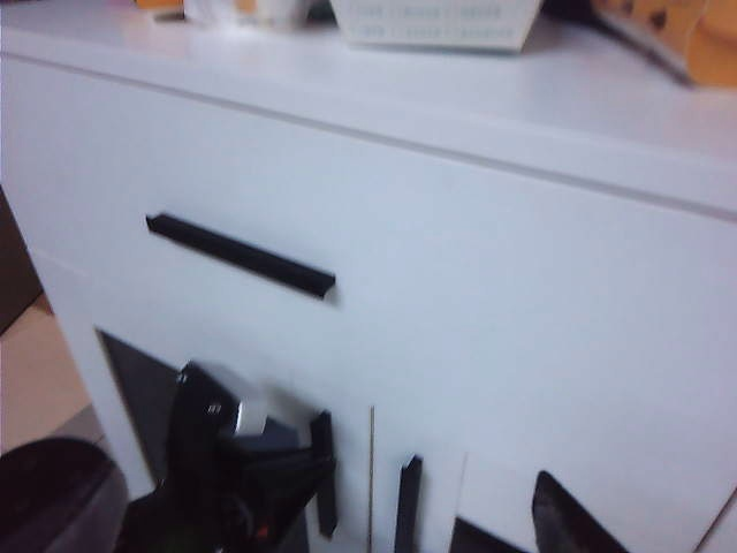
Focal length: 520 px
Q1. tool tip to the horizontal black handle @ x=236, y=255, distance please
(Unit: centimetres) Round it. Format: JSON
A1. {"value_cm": 26}

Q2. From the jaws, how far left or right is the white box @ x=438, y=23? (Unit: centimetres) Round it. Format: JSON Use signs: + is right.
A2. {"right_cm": 4}

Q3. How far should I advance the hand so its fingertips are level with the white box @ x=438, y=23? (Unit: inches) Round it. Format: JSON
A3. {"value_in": 10}

